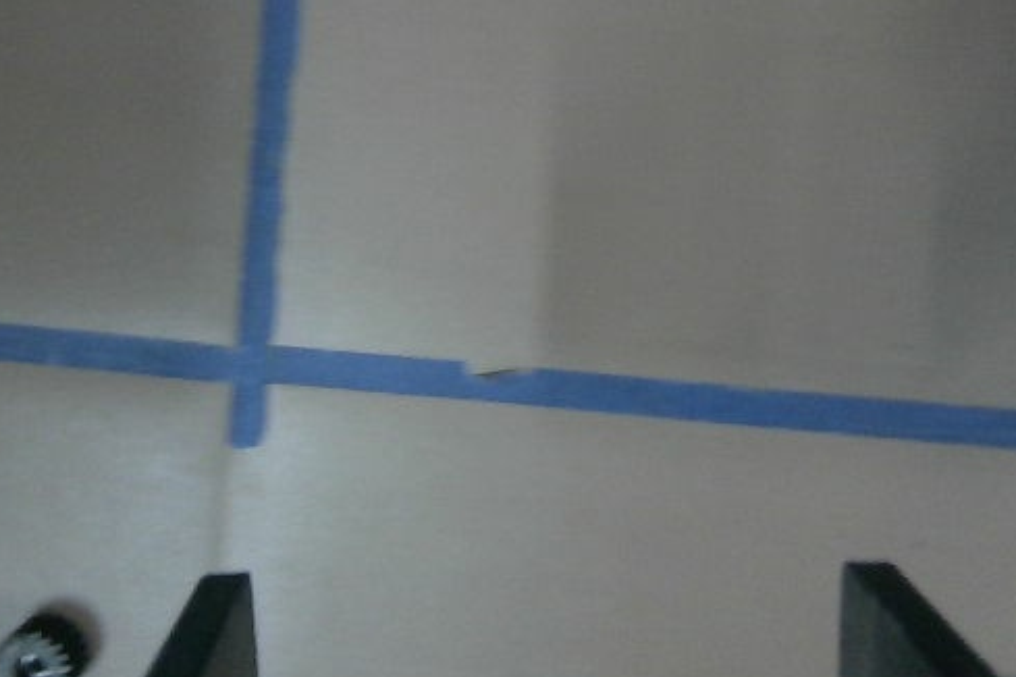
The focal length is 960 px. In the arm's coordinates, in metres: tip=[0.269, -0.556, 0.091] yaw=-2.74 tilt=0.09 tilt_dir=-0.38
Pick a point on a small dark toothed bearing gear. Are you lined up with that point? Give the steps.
Small dark toothed bearing gear: pixel (42, 657)
Where the gripper would land: (539, 454)
Error right in the image ≈ -0.138 m
Error up in the image ≈ -0.057 m
Image right, in the arm's axes = (cos(yaw), sin(yaw)) = (cos(-2.74), sin(-2.74)) = (-0.920, -0.391)
Image up, in the arm's axes = (-sin(yaw), cos(yaw)) = (0.391, -0.920)
Move = error right · image right + error up · image up = -0.138 · (-0.920, -0.391) + (-0.057) · (0.391, -0.920) = (0.105, 0.106) m
Goal = tip + move = (0.269, -0.556) + (0.105, 0.106) = (0.374, -0.450) m
Distance to move = √(0.105² + 0.106²) = 0.149 m
Lined up (within 0.02 m)? 0.149 ≥ 0.02, so no
